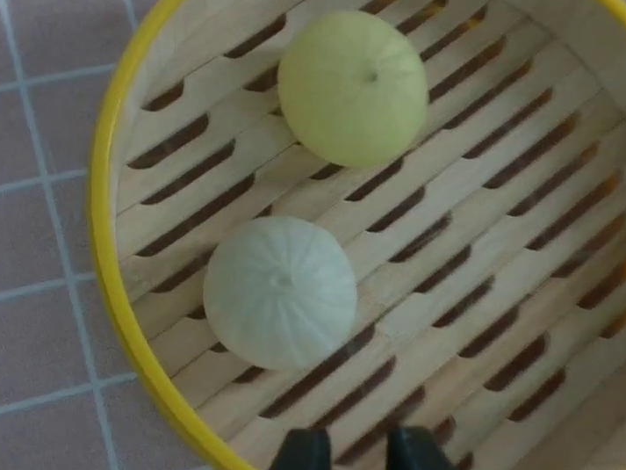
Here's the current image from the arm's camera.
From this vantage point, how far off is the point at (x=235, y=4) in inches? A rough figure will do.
I'd estimate 12 inches.
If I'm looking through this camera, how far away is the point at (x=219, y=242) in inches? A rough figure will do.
Its depth is about 11 inches.
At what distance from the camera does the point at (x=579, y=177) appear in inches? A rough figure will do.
Close to 12 inches.
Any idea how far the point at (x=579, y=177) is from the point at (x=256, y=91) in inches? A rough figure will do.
roughly 5 inches
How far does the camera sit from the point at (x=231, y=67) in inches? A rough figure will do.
It's 12 inches away.
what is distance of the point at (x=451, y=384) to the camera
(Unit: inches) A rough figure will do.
Somewhere near 11 inches.
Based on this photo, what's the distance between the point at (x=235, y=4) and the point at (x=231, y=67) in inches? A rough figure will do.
Roughly 1 inch.
